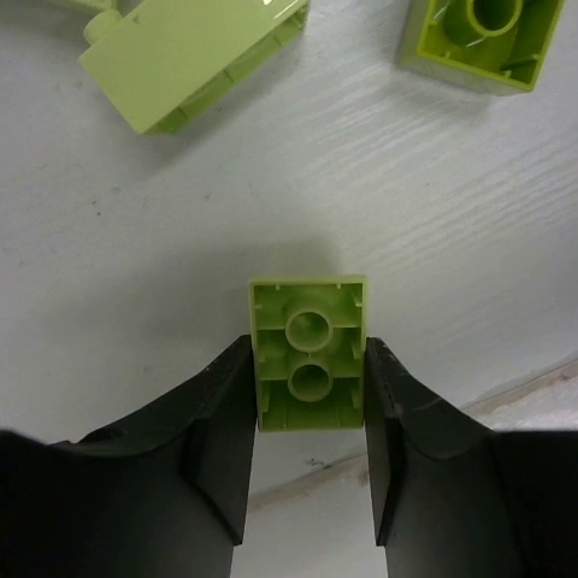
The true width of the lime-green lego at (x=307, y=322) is 30 mm.
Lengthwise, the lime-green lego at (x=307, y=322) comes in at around 42 mm.
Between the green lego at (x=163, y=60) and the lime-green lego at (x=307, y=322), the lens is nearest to the green lego.
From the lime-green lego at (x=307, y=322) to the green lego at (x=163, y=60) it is 71 mm.
